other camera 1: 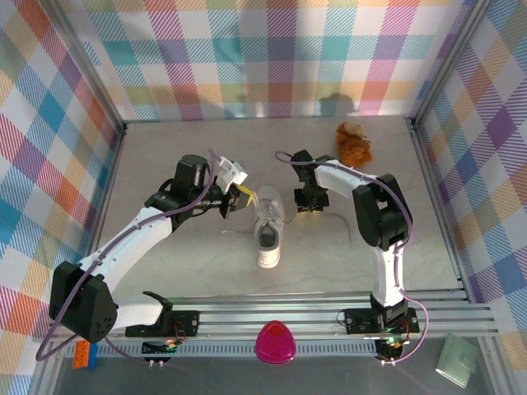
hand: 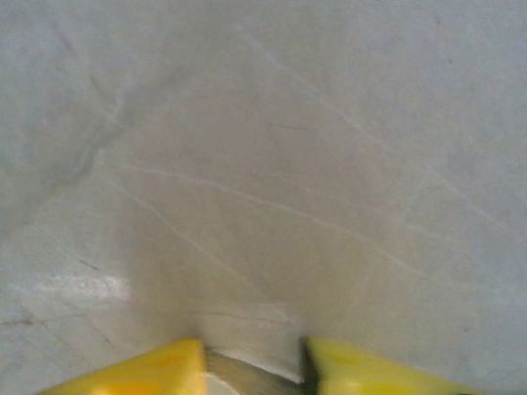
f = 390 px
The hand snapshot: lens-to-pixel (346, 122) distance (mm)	71
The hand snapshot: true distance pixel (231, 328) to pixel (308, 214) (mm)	33
